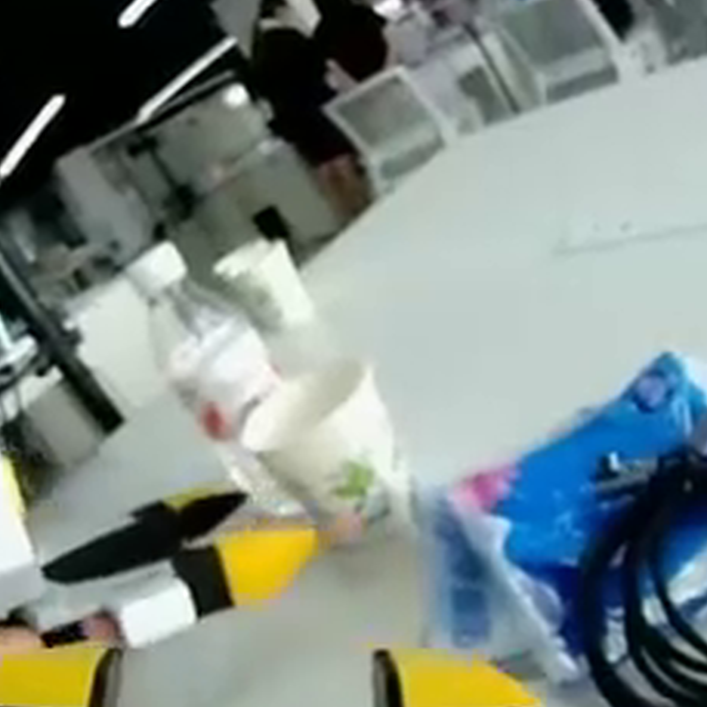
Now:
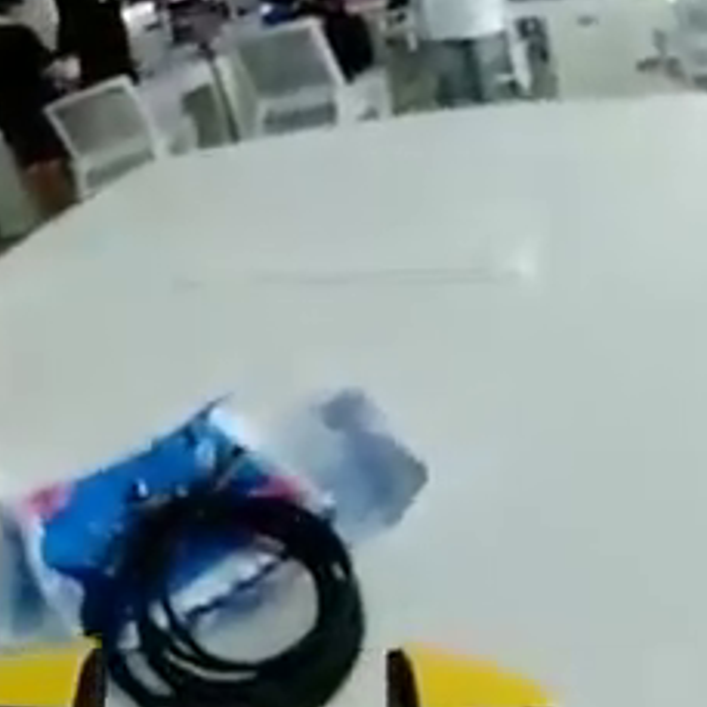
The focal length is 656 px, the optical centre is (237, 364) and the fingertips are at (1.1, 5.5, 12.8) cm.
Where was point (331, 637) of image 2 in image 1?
out of view
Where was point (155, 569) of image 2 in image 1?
[644, 558]
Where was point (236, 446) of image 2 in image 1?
out of view
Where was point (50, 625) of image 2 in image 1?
[503, 634]
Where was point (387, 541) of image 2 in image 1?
out of view
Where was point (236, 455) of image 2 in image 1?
out of view
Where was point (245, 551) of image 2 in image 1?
out of view
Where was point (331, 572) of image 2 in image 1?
out of view
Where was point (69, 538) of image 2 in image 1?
[537, 529]
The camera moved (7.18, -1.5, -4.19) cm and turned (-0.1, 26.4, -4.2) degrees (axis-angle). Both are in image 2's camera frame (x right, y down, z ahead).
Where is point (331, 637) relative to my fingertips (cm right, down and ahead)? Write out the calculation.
Match in image 1: out of view, so can't triangulate
Estimated depth: about 22.8 cm
Right of the camera: about 3.5 cm
Down from the camera: about 10.2 cm
From the fingertips = (right, down, depth) - fingertips = (3.5, 10.2, 22.8) - (1.1, 5.5, 12.8) = (2.4, 4.7, 10.0) cm
Would closing now pinch that exact spot? no
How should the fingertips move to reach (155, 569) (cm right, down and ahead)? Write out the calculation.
Match in image 1: (644, 558)
Lens distortion: too large to triangulate
Estimated depth: about 26.8 cm
Right of the camera: about -3.5 cm
Down from the camera: about 8.7 cm
From the fingertips = (right, down, depth) - fingertips = (-3.5, 8.7, 26.8) - (1.1, 5.5, 12.8) = (-4.6, 3.2, 14.0) cm
Would closing now pinch that exact spot? no
